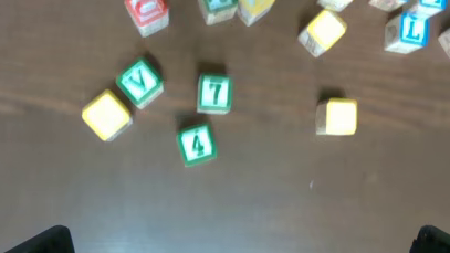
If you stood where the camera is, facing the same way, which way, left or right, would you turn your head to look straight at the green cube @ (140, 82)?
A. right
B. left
B. left
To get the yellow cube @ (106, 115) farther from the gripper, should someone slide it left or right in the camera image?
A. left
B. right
A. left
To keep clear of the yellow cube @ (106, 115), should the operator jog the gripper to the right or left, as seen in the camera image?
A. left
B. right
B. right
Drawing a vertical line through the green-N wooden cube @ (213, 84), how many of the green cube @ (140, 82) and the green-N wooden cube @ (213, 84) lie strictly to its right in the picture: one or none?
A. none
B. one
A. none
